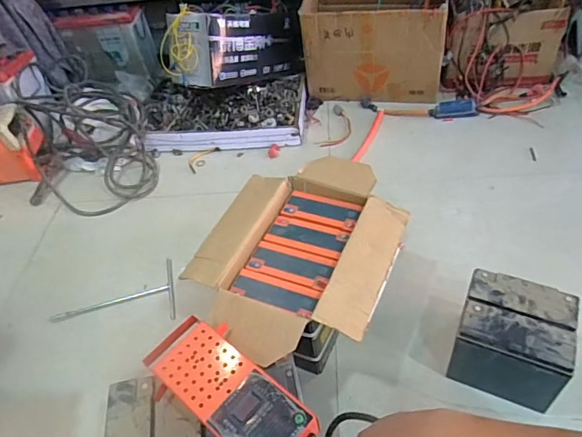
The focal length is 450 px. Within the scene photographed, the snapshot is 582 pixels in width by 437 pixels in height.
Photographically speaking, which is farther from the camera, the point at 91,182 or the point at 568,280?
the point at 91,182

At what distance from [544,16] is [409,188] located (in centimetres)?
64.4

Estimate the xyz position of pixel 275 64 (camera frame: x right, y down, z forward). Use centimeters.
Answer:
(-5.1, -50.2, 148.7)

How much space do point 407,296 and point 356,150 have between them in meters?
0.530

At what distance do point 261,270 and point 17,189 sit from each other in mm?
962

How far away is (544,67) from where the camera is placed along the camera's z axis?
1.408 metres

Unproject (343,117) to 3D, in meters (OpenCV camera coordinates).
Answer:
(0.172, -0.328, 1.471)

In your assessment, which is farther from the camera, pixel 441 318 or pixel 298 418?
pixel 441 318

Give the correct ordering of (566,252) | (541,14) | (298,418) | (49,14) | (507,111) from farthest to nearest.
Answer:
(49,14) > (507,111) > (541,14) > (566,252) > (298,418)

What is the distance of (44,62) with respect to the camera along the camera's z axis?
1.497 m

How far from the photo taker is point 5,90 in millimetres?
1363

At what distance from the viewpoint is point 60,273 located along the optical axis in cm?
116.7

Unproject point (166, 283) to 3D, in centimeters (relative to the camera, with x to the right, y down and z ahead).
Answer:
(-30.2, 15.8, 111.6)

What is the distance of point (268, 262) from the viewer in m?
0.908

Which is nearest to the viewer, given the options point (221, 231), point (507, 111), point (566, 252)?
point (221, 231)

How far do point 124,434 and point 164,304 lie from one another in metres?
0.386

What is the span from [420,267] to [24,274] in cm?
98.3

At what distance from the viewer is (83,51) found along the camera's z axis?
160.7 cm

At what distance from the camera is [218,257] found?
0.893 metres

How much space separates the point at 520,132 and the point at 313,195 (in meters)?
0.739

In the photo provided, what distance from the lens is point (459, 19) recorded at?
1.348 metres

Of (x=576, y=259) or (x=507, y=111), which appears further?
(x=507, y=111)

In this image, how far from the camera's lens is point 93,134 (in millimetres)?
1435
